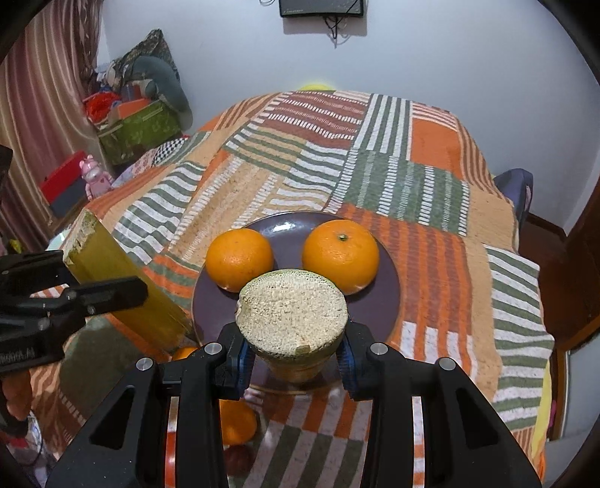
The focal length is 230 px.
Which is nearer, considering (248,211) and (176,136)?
(248,211)

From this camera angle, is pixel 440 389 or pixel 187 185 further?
pixel 187 185

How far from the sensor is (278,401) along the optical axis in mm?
145

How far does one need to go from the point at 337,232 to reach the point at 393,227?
11.7 cm

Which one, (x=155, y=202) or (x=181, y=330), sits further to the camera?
(x=155, y=202)

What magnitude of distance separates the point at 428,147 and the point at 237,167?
0.347 m

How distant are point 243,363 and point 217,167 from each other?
0.306m

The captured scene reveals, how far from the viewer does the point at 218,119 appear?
1.529ft

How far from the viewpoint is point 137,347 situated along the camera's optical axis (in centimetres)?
17.5

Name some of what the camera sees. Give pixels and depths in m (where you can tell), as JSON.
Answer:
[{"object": "dark purple plate", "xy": [386, 296], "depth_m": 0.188}, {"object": "white wall", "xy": [450, 56]}, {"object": "striped curtain", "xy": [45, 94]}, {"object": "green box", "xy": [138, 131], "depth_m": 1.034}]

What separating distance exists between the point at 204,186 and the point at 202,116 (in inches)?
54.17

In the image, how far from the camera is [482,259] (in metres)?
0.210

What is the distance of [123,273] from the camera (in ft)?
0.363

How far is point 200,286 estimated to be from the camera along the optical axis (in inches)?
8.48

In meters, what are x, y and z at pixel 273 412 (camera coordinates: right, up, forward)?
(-0.015, -0.119, 0.139)

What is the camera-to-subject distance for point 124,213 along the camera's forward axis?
294mm

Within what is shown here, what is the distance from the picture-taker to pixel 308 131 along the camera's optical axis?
394 mm

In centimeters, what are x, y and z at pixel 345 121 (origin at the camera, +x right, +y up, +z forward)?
(10.6, 26.3, 41.8)
